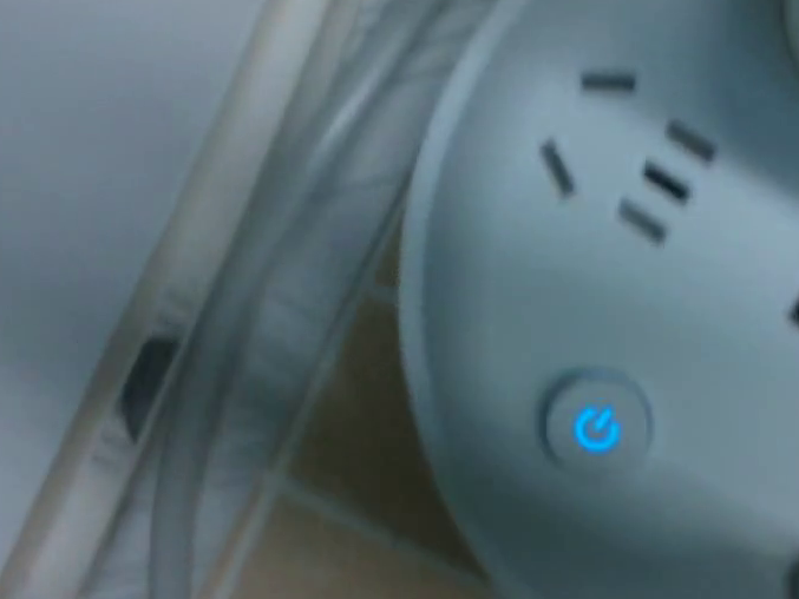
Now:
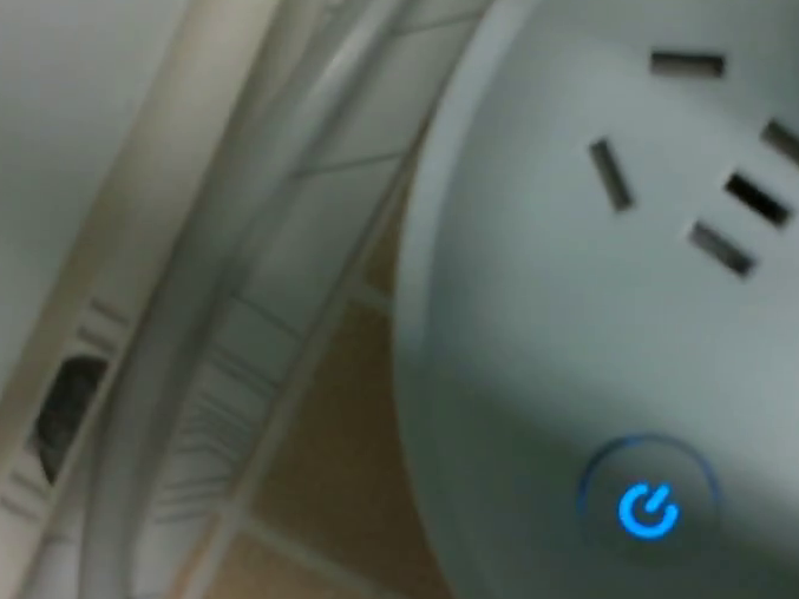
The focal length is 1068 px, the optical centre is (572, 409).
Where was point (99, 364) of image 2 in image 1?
[172, 344]
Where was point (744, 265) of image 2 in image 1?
[659, 234]
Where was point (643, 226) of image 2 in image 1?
[582, 207]
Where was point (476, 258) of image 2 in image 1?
[457, 242]
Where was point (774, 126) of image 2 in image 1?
[673, 126]
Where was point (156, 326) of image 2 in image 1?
[213, 315]
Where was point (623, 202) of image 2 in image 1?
[567, 188]
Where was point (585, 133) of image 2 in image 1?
[537, 137]
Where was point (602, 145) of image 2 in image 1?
[549, 145]
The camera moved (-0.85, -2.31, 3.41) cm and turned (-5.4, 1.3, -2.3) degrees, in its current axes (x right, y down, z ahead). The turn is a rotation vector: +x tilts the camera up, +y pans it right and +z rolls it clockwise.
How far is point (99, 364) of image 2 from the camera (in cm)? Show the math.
Match in image 1: (172, 344)
Lens distortion: small
Corrected for the turn = (172, 344) rotated by (5.4, -1.3, 2.3) degrees = (145, 224)
Disparity in y = 224 - 364 = -140 px
Pixels from centre = 224 - 409 = -185 px
Depth = (focal length * move down - pixels from centre * move ahead) / disparity = (1068 * (-2.31) - (-185) * 3.41) / (-140) = (-2467.08 - (-630.85)) / (-140) = -1836.23 / (-140) = 13.1 cm
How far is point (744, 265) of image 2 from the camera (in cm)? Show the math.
Match in image 1: (659, 234)
Lens distortion: small
Corrected for the turn = (659, 234) rotated by (5.4, -1.3, 2.3) degrees = (645, 132)
Disparity in y = 132 - 265 = -133 px
Pixels from centre = 132 - 409 = -277 px
Depth = (focal length * move down - pixels from centre * move ahead) / disparity = (1068 * (-2.31) - (-277) * 3.41) / (-133) = (-2467.08 - (-944.57)) / (-133) = -1522.51 / (-133) = 11.4 cm
